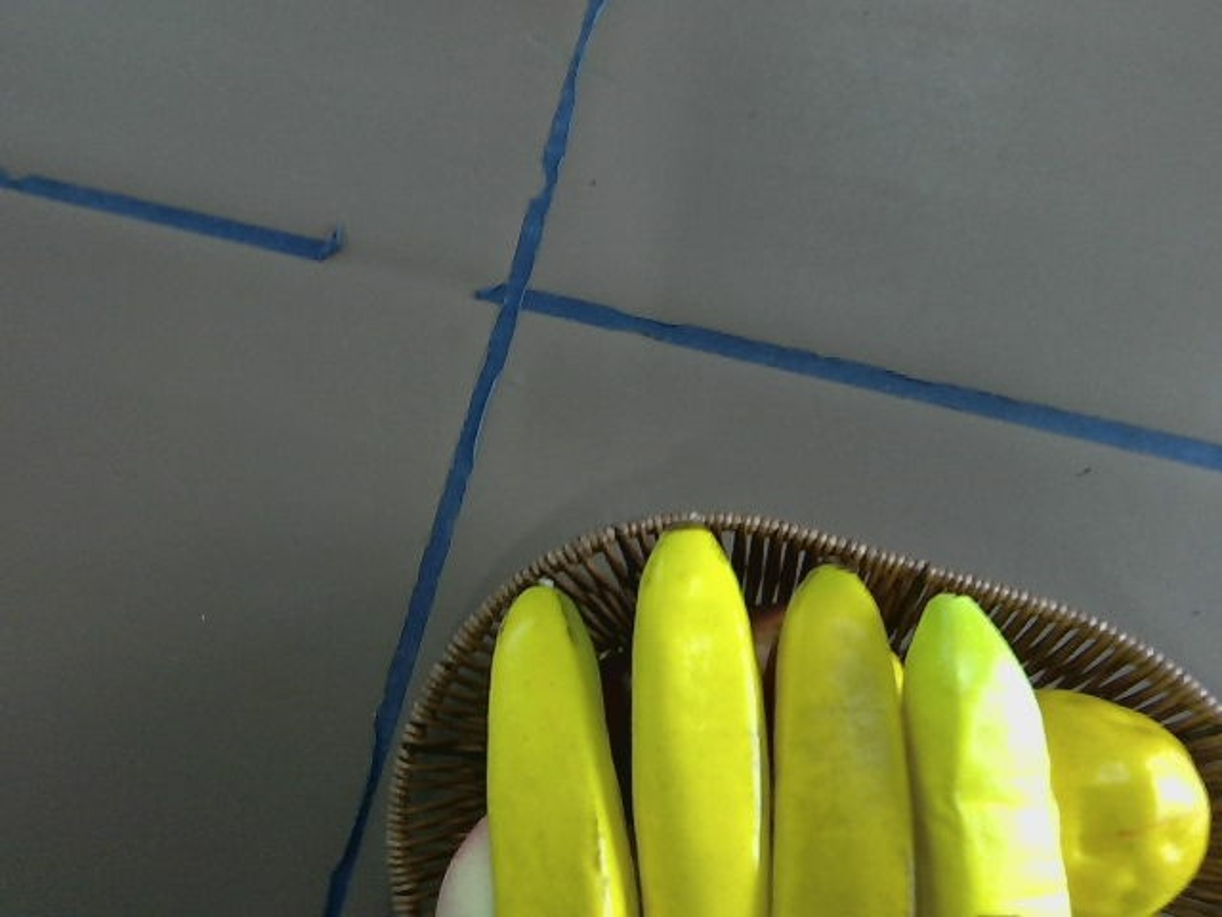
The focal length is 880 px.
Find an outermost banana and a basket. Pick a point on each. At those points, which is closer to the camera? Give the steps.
Outermost banana: at (562, 858), depth: about 20.9 cm
Basket: at (1066, 648), depth: about 30.3 cm
Comparison: 20.9 < 30.3
Closer: outermost banana
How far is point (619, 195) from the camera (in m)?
0.39
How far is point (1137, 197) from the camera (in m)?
0.35
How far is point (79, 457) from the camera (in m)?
0.41
